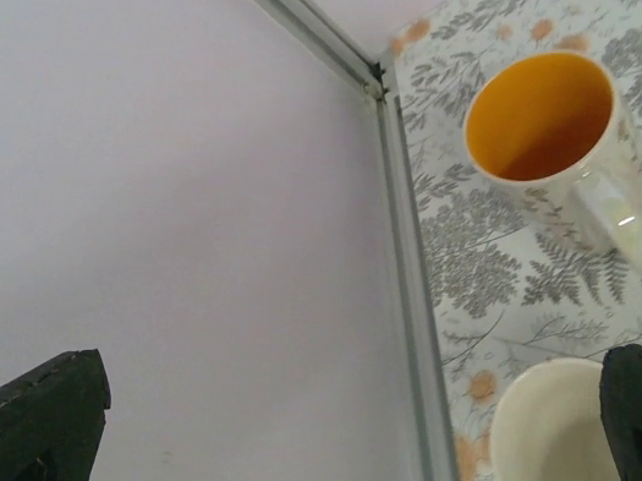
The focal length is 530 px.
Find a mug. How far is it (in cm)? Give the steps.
Location: (555, 145)
Opposite edges: (513, 64), (609, 249)
Size in pixels = √((609 - 513)² + (249 - 64)²) = 208 px
Physical size ≈ 13.3 cm
Depth = focal length × physical size / size in pixels = 530 × 13.3 / 208 = 33.9 cm
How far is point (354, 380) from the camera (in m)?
0.402
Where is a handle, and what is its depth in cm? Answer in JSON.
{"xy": [624, 223], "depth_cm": 26.2}
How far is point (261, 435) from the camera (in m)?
0.313
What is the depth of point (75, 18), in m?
0.318
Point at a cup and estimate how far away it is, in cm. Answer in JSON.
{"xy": [548, 441], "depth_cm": 29.2}
